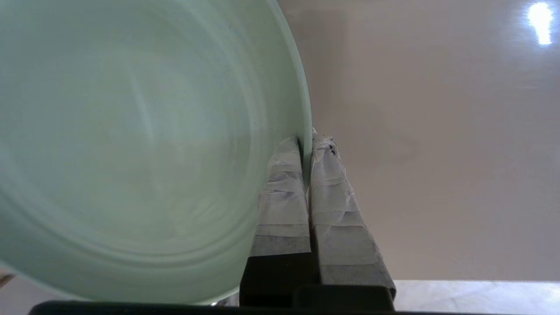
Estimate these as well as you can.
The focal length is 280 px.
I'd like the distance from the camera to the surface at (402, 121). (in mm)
172 millimeters, roughly.
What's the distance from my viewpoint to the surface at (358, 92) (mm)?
Estimated at 171 millimeters.
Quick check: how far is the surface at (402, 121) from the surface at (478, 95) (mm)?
Estimated: 42 millimeters.
